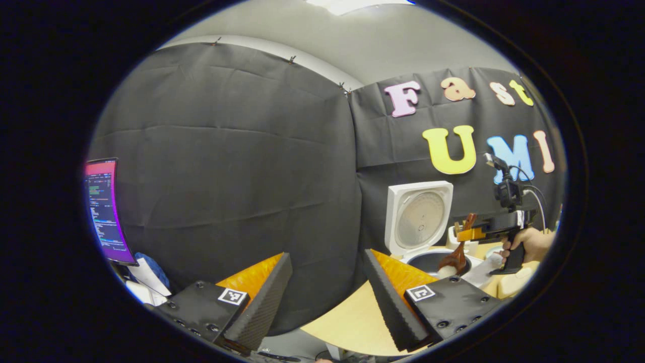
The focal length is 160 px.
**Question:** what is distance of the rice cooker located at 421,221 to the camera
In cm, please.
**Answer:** 45.3 centimetres

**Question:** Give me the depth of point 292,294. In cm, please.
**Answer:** 70.6 centimetres

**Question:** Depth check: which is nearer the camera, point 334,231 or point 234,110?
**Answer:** Point 234,110

